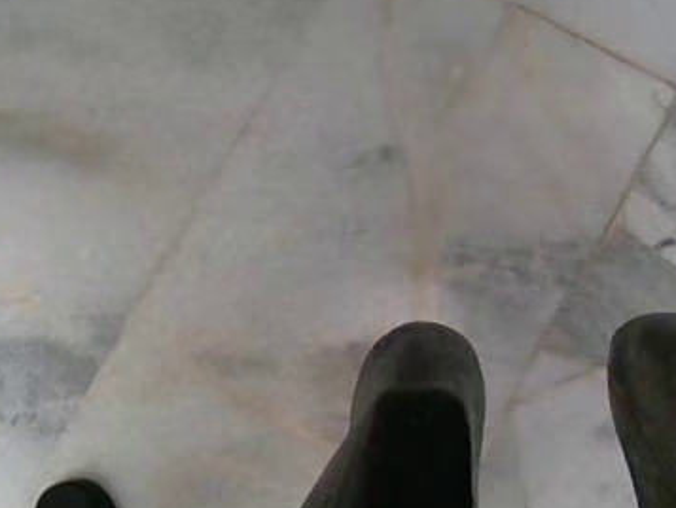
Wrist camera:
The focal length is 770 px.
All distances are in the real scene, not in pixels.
Straight-line distance, pixel (567, 465) to pixel (80, 461)? A rough figure will do. Say it as you would aloud.
Forty-one centimetres
distance from the floor at (209, 150) to pixel (355, 260)? A rough figure will do. Say it as you would aloud.
Sixteen centimetres
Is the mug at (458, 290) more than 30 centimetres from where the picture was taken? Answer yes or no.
Mug not visible
